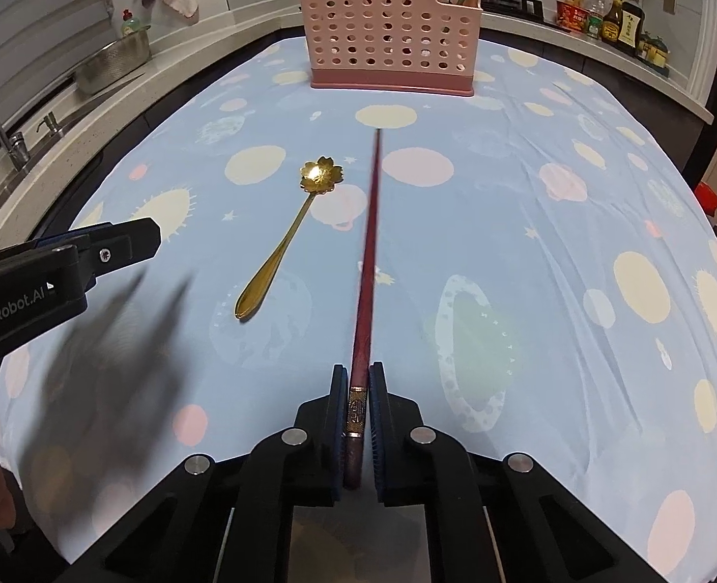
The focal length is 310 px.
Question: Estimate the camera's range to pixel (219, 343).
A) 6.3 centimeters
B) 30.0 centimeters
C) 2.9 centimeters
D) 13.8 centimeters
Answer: D)

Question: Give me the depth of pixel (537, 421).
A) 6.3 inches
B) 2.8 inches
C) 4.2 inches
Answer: C)

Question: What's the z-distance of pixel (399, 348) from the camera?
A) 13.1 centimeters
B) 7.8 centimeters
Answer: A)

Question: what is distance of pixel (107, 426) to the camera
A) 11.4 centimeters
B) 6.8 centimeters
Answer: A)

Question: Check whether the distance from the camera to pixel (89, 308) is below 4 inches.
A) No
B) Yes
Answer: A)

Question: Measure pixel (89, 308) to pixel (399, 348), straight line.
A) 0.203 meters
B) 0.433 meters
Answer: A)

